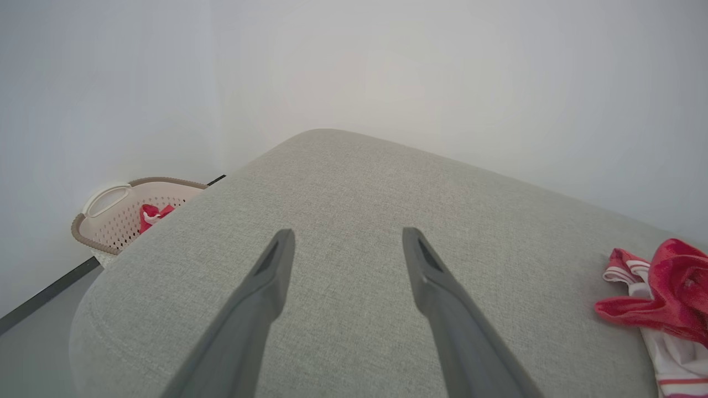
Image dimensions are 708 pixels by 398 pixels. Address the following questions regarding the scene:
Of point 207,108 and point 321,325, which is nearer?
point 321,325

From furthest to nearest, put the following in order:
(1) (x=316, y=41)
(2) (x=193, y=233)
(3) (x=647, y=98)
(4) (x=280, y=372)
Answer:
(1) (x=316, y=41)
(3) (x=647, y=98)
(2) (x=193, y=233)
(4) (x=280, y=372)

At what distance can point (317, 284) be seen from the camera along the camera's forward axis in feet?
0.774

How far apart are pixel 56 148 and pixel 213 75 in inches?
15.10

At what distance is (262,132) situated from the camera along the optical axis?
74.1 centimetres

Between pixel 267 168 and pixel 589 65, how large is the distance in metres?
0.534

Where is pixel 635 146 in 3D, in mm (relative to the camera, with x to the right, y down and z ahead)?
(492, -78, 449)

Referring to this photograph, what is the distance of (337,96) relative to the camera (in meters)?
0.611

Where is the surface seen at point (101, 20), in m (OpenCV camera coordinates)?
(-0.433, -0.296, 0.444)

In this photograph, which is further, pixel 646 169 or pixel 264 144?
pixel 264 144

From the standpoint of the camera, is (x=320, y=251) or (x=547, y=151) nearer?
(x=320, y=251)

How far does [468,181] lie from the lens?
39.4 centimetres

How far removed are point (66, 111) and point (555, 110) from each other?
0.850 meters

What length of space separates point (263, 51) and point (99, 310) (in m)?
0.591

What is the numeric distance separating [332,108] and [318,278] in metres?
0.473

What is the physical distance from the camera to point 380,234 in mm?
286

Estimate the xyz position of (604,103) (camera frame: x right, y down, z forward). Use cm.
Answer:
(42.5, -14.9, 43.9)

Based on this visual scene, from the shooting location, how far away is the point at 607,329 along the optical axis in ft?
0.743

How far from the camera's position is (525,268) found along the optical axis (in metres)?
0.269

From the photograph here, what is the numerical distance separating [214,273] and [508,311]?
25.9cm

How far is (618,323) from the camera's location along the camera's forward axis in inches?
8.91

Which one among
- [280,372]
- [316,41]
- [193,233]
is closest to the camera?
[280,372]

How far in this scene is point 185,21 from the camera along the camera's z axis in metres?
0.589
